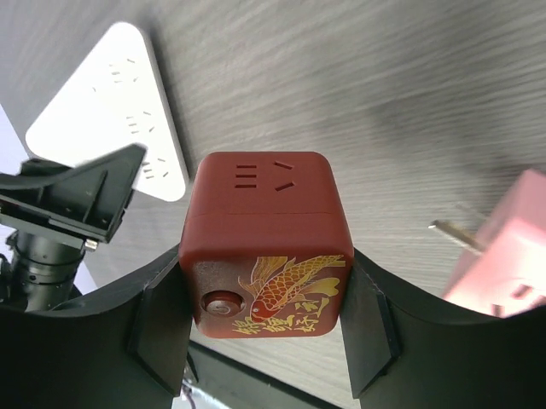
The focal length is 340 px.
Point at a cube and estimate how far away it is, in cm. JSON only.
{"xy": [266, 247], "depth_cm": 10.0}
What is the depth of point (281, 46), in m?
0.21
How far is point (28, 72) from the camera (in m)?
0.50
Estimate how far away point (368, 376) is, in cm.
8.2
